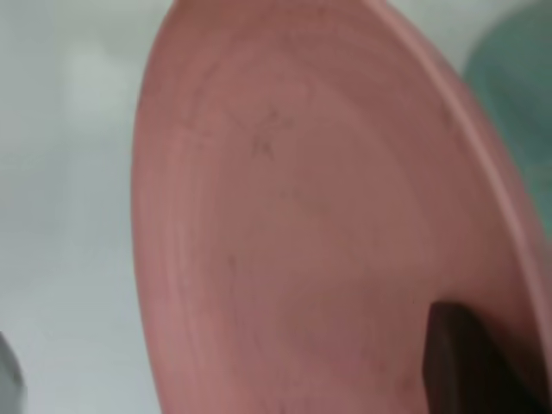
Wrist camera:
Q: Quick one: depth of the spot at x=532, y=101?
A: 124.2 cm
B: 13.3 cm
C: 59.1 cm
D: 28.1 cm
A: D
Q: Compute the depth difference, the spot at x=74, y=396 minus the spot at x=450, y=376.
A: 41.9 cm
B: 23.2 cm
C: 75.8 cm
A: B
Q: What distance is the spot at x=96, y=371 from the camera at?
A: 18.4 cm
B: 59.5 cm
C: 33.1 cm
D: 10.2 cm
A: C
Q: does the spot at x=34, y=134 sit further than 24 cm away from the lens
A: Yes
B: No
A: A
Q: Using depth, how far is the spot at x=532, y=101 from the spot at x=74, y=396?
A: 104.3 cm
B: 31.6 cm
C: 57.4 cm
D: 17.4 cm
A: B
